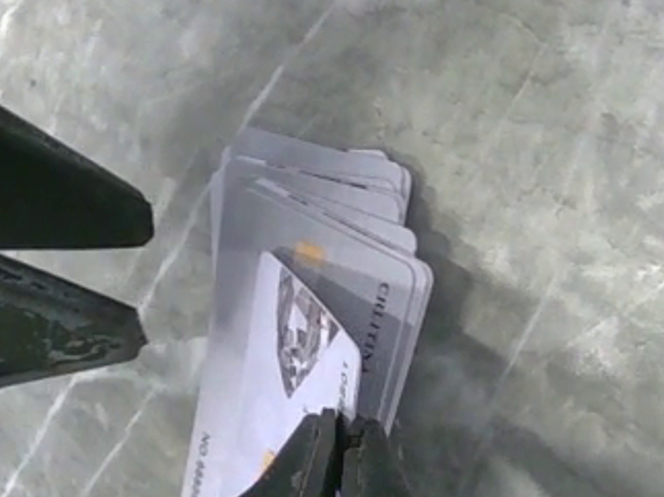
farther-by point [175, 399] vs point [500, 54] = 78 millimeters
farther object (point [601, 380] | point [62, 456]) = point [62, 456]
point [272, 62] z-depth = 204 millimeters
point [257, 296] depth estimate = 189 millimeters
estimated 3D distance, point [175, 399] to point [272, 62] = 91 millimeters
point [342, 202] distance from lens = 176 millimeters
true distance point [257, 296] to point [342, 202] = 29 millimeters
